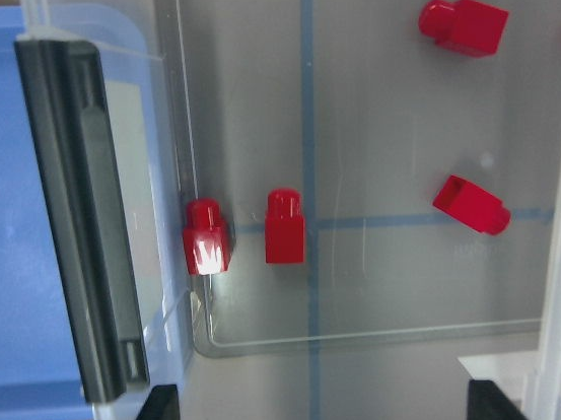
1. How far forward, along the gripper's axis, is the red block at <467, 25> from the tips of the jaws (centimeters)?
~20.0 centimeters
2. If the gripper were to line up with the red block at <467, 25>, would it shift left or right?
right
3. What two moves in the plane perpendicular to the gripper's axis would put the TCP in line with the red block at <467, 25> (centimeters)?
right 11.8 centimeters, up 17.8 centimeters
